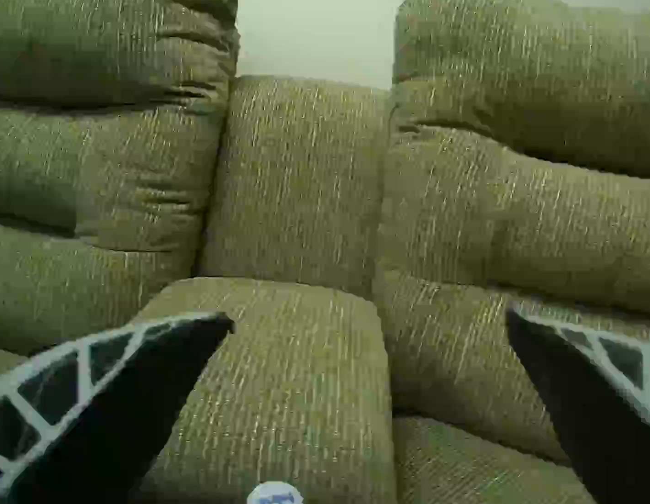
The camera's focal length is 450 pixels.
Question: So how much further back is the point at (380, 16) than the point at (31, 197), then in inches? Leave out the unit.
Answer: 11.1

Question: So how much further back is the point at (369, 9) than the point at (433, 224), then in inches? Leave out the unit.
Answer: 12.4

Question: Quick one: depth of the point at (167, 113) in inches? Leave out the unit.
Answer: 26.4

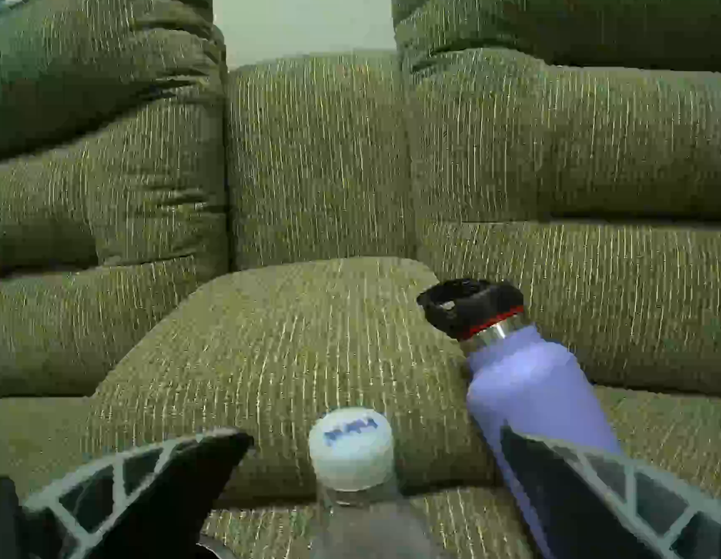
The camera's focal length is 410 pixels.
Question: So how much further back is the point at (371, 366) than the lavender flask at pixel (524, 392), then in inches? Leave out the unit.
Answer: 2.5

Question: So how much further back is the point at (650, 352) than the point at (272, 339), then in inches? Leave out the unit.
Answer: 4.4

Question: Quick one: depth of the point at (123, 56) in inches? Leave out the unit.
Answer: 20.8

